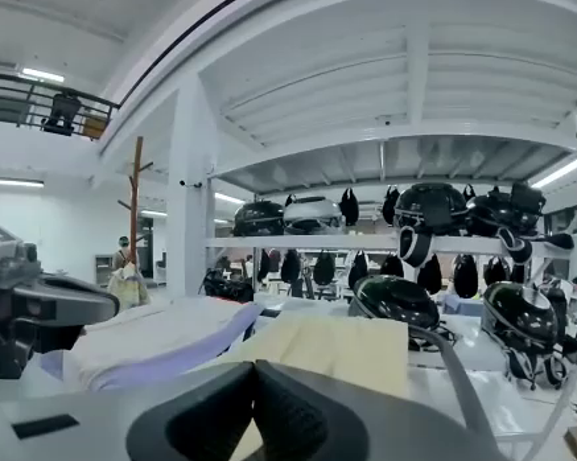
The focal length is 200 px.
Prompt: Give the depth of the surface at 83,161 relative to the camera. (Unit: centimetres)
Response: 217.2 cm

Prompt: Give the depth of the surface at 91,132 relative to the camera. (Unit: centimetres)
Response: 225.3 cm

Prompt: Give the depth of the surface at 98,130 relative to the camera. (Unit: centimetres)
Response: 232.6 cm

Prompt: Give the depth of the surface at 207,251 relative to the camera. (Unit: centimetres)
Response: 114.5 cm

